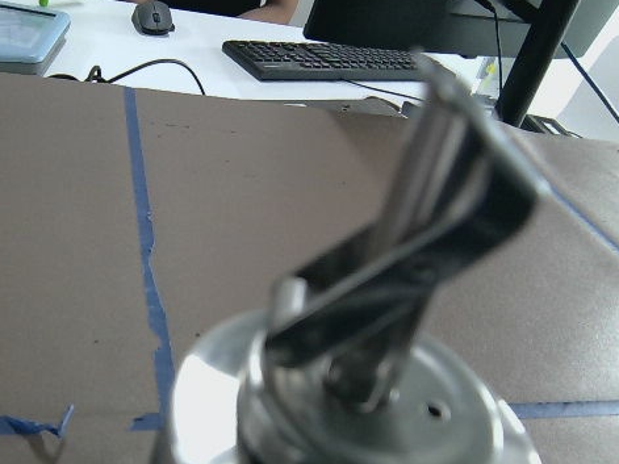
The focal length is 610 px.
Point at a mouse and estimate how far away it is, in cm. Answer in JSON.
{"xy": [151, 16], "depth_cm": 105.3}
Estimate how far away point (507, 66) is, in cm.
85.4
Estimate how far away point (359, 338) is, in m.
0.12
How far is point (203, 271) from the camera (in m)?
0.38
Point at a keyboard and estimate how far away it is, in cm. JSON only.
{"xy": [268, 59], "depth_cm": 100.0}
